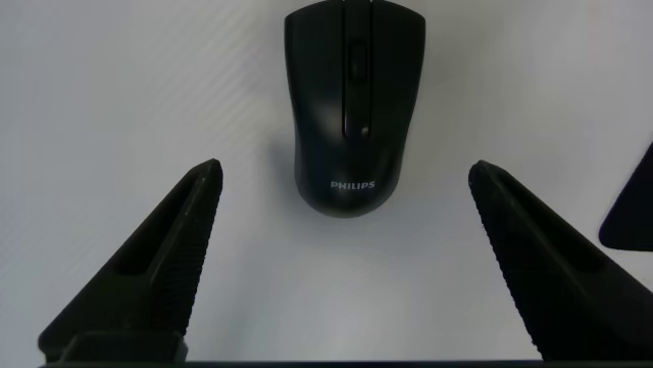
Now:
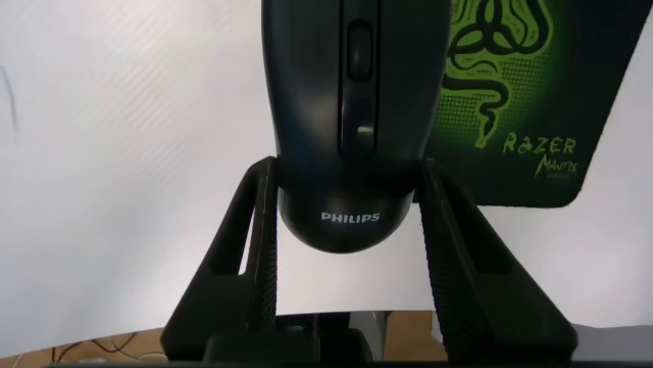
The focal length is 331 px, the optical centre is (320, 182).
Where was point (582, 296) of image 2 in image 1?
out of view
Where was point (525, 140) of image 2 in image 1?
out of view
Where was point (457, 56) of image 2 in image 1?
out of view
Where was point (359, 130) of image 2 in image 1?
moved
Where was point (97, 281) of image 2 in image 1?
[337, 324]
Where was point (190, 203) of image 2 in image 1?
[467, 251]
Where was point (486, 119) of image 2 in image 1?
out of view
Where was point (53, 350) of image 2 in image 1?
out of view
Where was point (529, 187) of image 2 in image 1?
out of view
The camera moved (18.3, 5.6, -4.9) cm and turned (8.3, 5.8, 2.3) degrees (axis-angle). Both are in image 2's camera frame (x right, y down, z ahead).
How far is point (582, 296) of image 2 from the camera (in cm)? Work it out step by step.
In image 1: out of view, so can't triangulate
Depth by eye: about 36.2 cm
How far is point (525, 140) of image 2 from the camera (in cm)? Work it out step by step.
In image 1: out of view, so can't triangulate
Depth by eye: about 28.9 cm
